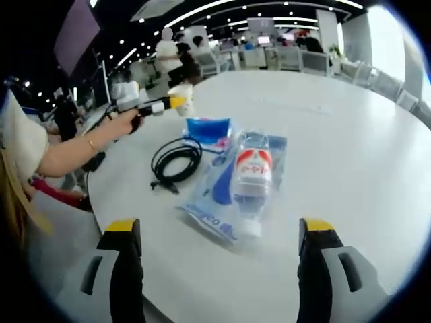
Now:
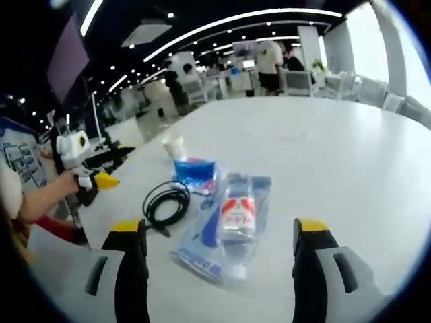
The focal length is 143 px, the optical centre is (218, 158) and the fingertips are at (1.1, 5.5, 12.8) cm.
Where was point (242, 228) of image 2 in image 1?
[259, 178]
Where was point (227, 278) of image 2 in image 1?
[239, 233]
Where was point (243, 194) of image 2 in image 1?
[259, 147]
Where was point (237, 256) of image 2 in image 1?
[252, 208]
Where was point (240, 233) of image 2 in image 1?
[256, 184]
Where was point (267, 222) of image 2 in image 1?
[282, 181]
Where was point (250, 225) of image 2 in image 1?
[267, 176]
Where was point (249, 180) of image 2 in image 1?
[265, 136]
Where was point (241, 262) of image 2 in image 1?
[256, 216]
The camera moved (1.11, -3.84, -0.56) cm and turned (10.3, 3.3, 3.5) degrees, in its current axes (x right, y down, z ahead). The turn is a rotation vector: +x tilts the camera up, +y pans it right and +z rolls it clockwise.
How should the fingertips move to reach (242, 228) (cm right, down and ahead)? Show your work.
Same point in image 1: (259, 178)
Lens distortion: too large to triangulate
Depth by eye ≈ 16.3 cm
Right of the camera ≈ 3.0 cm
Down from the camera ≈ 8.7 cm
From the fingertips = (right, down, depth) - fingertips = (3.0, 8.7, 16.3) - (1.1, 5.5, 12.8) = (1.9, 3.2, 3.5) cm
Between the fingers? no
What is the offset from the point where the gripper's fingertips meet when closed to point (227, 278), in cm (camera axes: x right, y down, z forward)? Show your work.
Same point in image 1: (239, 233)
Lens distortion: too large to triangulate
Depth by eye ≈ 14.3 cm
Right of the camera ≈ 1.2 cm
Down from the camera ≈ 16.2 cm
From the fingertips = (right, down, depth) - fingertips = (1.2, 16.2, 14.3) - (1.1, 5.5, 12.8) = (0.1, 10.7, 1.5) cm
Between the fingers? no
